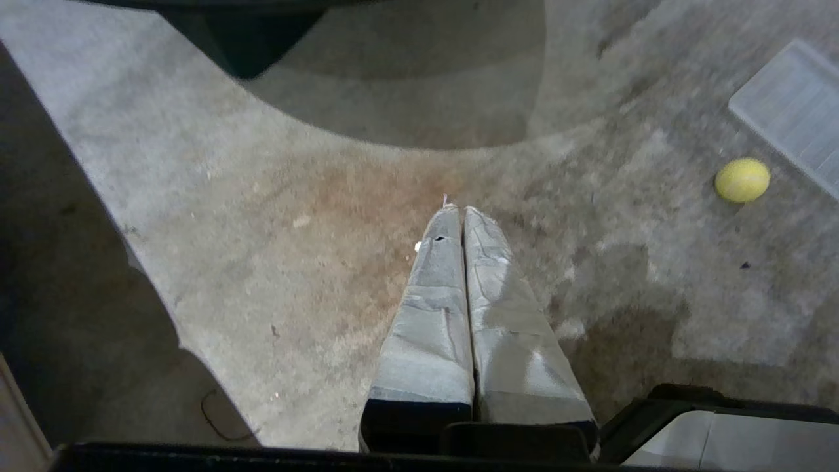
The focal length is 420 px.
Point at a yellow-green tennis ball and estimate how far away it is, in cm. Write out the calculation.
Position in the image: (741, 182)
Edge pixels: (742, 158), (742, 202)
Span in the image = 202 - 158 = 44 px
Physical span ≈ 6.4 cm
Distance = focal length × physical span / span in the image = 420 × 6.4 / 44 = 61.1 cm
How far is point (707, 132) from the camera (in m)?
0.681
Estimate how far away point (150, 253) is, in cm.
65.3
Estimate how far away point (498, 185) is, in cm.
66.6
